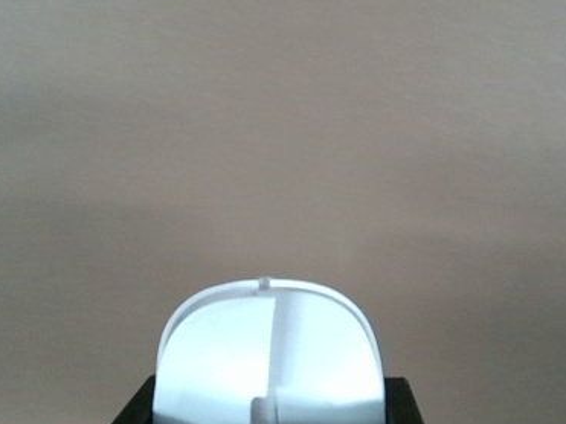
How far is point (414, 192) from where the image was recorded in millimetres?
285

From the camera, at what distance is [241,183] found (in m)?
0.29

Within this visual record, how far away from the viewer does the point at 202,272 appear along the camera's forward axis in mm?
300

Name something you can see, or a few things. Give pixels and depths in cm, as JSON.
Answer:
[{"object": "mouse", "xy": [269, 417], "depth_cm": 13.7}]

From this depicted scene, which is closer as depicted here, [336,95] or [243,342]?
[243,342]

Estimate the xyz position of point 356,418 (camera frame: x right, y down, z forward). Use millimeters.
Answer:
(17, 49, 139)

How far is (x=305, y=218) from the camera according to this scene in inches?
11.47

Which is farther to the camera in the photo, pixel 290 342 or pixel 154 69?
pixel 154 69

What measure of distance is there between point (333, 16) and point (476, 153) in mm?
94

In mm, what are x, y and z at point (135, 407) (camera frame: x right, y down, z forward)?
(-35, 46, 143)

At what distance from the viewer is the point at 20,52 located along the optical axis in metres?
0.28

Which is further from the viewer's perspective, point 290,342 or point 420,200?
point 420,200

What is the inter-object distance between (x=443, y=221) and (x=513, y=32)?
0.311 ft

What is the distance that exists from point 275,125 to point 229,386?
0.17m

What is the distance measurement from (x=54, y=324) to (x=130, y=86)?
0.13 m

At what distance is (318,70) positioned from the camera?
0.909 ft

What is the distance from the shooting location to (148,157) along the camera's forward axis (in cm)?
29.0

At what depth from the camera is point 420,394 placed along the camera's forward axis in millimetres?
306
